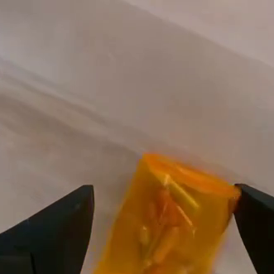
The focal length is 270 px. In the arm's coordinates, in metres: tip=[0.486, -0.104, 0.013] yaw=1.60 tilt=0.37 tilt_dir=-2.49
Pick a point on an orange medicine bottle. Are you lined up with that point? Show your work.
Orange medicine bottle: at (160, 228)
Spot straight below the gripper: (166, 194)
Gap right in the picture ≈ -0.001 m
Gap up in the picture ≈ -0.012 m
Picture right, in the arm's axes = (cos(yaw), sin(yaw)) = (cos(1.60), sin(1.60)) = (-0.029, 1.000)
Picture up, in the arm's axes = (-sin(yaw), cos(yaw)) = (-1.000, -0.029)
Move = gap right * picture right + gap up * picture up = -0.001 * (-0.029, 1.000) + (-0.012) * (-1.000, -0.029) = (0.012, -0.001) m
Target = tip + move = (0.486, -0.104) + (0.012, -0.001) = (0.498, -0.105) m
Distance to move = sqrt(0.012^2 + (-0.001)^2) = 0.012 m
Lined up (within 0.02 m)? 0.012 < 0.02, so yes
